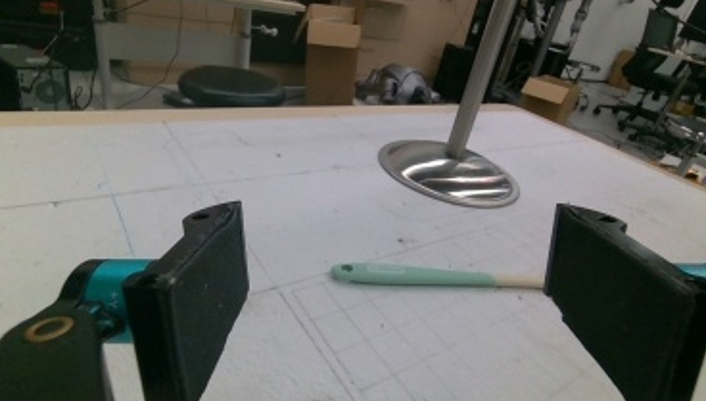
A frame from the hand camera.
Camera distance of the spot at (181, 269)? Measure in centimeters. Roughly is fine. It's about 7 centimeters away.
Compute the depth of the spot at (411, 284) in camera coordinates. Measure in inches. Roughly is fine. The camera is 10 inches from the spot at (411, 284).
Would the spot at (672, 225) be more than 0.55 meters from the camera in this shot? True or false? False.
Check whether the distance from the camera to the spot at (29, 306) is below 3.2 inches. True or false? False.
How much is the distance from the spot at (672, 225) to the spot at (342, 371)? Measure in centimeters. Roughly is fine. Around 41 centimeters, point to point.
